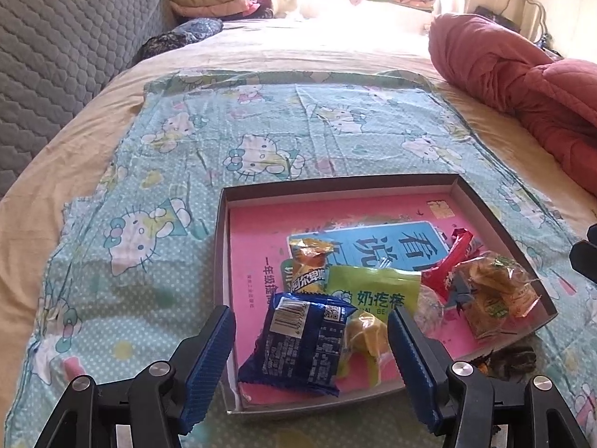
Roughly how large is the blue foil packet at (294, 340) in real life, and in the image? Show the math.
Actual size ≈ 5.4 cm
Endpoints: (260, 334), (341, 350)
Size in pixels = √((341 − 260)² + (350 − 334)²) = 83 px
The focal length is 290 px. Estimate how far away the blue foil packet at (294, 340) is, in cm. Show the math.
Depth = focal length × actual size / size in pixels = 290 × 5.4 / 83 = 18.9 cm
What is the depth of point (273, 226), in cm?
29.9
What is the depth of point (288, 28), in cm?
111.1
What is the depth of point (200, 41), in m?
0.920
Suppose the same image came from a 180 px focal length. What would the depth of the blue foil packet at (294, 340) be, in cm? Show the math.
Depth = focal length × actual size / size in pixels = 180 × 5.4 / 83 = 11.7 cm
